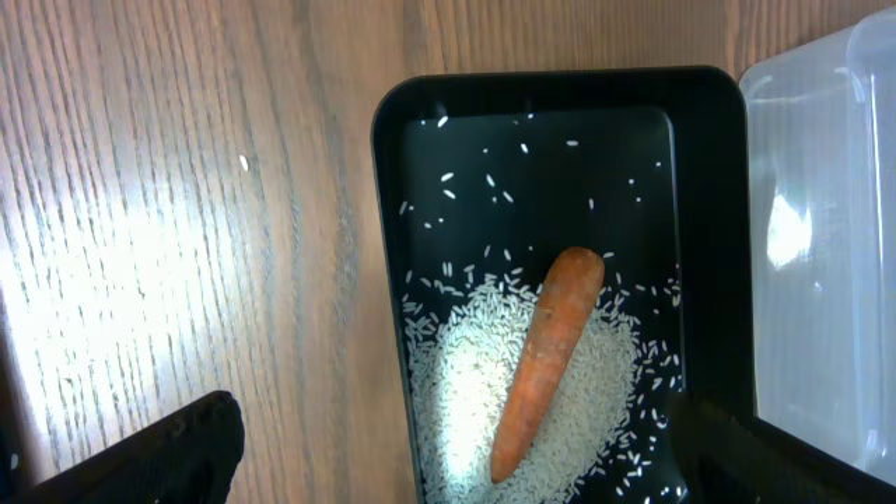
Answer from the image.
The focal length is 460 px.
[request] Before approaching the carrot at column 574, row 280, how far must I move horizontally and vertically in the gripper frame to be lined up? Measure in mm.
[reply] 61 mm right, then 38 mm down
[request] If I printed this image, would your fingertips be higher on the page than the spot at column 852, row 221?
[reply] no
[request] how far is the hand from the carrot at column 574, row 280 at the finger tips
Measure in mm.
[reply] 143 mm
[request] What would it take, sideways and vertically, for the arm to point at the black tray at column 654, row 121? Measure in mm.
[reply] 116 mm right, then 26 mm up
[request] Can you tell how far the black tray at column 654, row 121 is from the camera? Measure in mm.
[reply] 256 mm
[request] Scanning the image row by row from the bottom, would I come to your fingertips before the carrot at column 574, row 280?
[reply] yes
